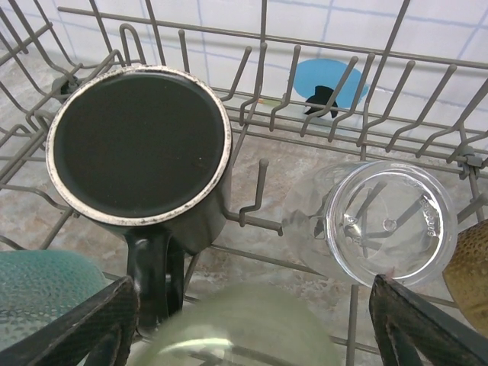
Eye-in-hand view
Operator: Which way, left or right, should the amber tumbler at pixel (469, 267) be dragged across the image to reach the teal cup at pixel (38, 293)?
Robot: left
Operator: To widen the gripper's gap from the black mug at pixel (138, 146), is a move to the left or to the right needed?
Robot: right
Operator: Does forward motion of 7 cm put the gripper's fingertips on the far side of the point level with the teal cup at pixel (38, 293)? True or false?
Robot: true
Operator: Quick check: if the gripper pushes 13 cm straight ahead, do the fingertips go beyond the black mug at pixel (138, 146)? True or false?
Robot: true
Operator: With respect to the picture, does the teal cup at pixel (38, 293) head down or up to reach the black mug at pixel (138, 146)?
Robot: up
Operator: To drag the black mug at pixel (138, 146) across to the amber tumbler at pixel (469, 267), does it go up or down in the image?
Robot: down
